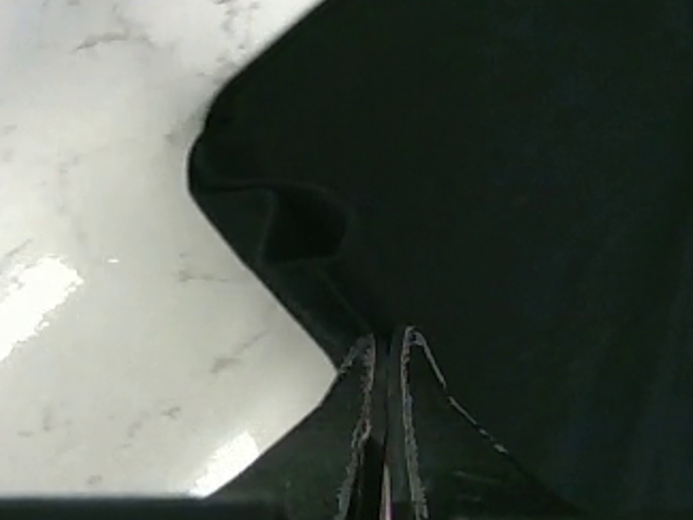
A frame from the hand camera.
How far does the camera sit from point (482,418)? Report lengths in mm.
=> Point (482,418) sits 312 mm from the camera.
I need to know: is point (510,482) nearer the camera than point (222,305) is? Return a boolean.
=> True
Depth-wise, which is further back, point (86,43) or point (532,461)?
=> Comparing point (532,461) and point (86,43), the more distant object is point (532,461).
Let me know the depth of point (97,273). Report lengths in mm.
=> The z-distance from the camera to point (97,273) is 225 mm.
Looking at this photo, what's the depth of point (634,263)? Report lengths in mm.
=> In camera coordinates, point (634,263) has a depth of 332 mm.
